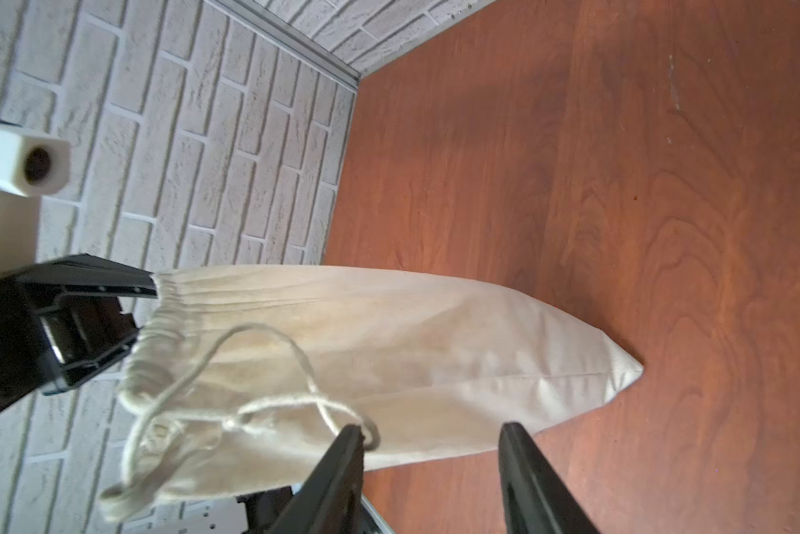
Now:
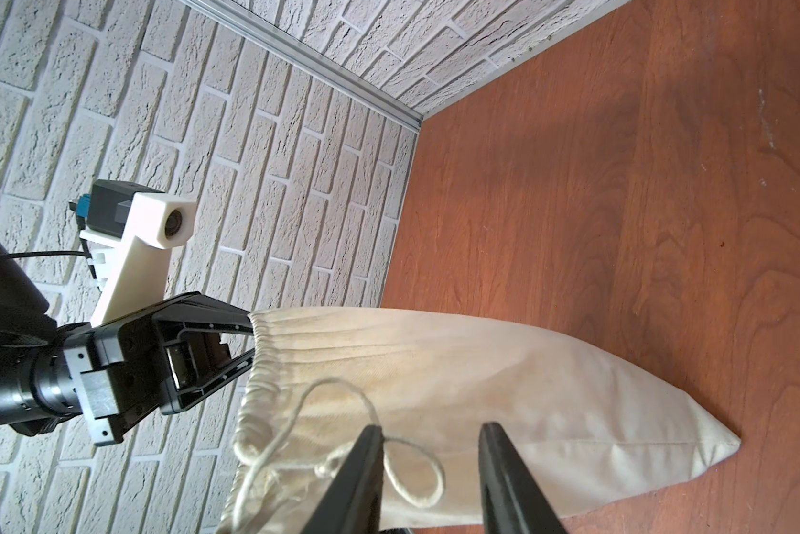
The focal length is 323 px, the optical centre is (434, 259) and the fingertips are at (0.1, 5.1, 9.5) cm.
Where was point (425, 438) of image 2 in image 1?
[359, 380]
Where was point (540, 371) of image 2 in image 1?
[475, 315]
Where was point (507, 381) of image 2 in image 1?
[443, 324]
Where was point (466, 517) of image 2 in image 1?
[404, 455]
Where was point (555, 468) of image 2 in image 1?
[488, 403]
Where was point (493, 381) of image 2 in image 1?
[429, 324]
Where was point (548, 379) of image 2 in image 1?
[483, 322]
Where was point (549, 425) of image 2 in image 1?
[483, 364]
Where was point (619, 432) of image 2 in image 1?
[545, 367]
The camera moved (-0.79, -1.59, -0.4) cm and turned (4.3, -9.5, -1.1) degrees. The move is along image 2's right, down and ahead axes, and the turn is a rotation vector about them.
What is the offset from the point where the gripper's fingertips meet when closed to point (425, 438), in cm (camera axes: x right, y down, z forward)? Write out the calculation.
In image 1: (359, 380)
Lens distortion: small, but non-square pixels can throw off triangulation
Estimated depth ≈ 13.2 cm
Right of the camera ≈ -0.3 cm
Down from the camera ≈ 6.8 cm
Offset = (right, down, depth) − fingertips = (-0.3, 6.8, 13.2) − (0.1, 5.1, 9.5) = (-0.4, 1.7, 3.7) cm
Between the fingers? no
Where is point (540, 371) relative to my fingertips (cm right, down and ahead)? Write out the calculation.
In image 1: (475, 315)
Lens distortion: small, but non-square pixels can throw off triangulation
Estimated depth ≈ 18.9 cm
Right of the camera ≈ 6.3 cm
Down from the camera ≈ 6.1 cm
Offset = (right, down, depth) − fingertips = (6.3, 6.1, 18.9) − (0.1, 5.1, 9.5) = (6.2, 1.0, 9.4) cm
Between the fingers? no
